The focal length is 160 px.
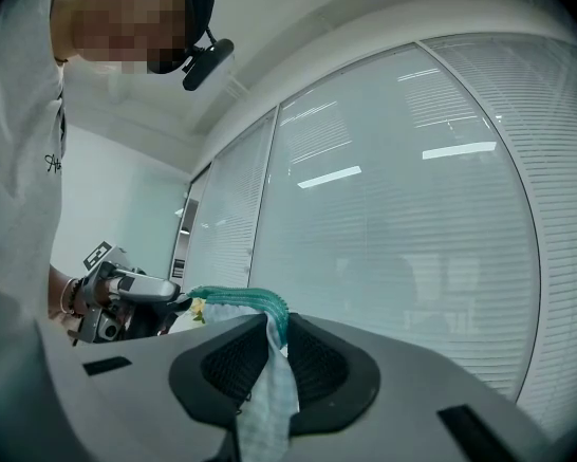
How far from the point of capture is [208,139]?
7.657ft

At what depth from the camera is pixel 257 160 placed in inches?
41.89

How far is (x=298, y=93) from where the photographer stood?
0.988 meters

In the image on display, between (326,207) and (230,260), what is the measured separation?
2.101ft

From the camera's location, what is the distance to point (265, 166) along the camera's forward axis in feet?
3.095

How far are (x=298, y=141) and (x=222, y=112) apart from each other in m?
2.294

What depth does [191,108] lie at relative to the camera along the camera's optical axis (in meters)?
1.970

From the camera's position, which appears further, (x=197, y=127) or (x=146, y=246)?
(x=197, y=127)

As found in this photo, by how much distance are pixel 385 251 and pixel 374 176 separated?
26.3cm

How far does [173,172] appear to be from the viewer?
210.7 centimetres

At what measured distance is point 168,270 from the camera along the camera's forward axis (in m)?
1.936

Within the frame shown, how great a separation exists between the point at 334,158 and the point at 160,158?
265.6 centimetres

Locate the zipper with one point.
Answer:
(241,299)

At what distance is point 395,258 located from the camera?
1.355 ft

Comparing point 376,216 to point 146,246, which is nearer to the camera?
point 376,216

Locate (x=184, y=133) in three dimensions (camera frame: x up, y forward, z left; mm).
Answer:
(1751, 2268, 1822)

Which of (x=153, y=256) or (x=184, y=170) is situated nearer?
(x=153, y=256)

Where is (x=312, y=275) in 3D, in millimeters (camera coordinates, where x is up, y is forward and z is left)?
(-163, 572, -88)
